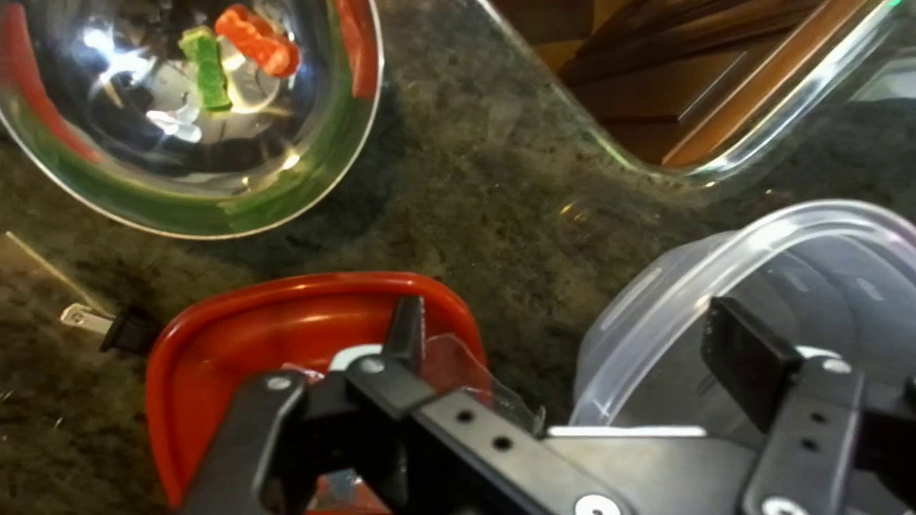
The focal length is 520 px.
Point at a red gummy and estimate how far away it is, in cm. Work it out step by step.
Pixel: (260, 42)
Edge pixels: (246, 57), (271, 27)
Size in pixels = √((271 - 246)² + (57 - 27)²) = 39 px
Physical size ≈ 1.6 cm
Distance from the camera = focal length × physical size / size in pixels = 520 × 1.6 / 39 = 21.3 cm
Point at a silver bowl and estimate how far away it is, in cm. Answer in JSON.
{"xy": [193, 154], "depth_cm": 19.1}
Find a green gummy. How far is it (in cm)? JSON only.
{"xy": [209, 69], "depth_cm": 21.3}
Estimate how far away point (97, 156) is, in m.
0.177
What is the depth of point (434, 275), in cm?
25.6
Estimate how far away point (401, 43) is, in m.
0.229
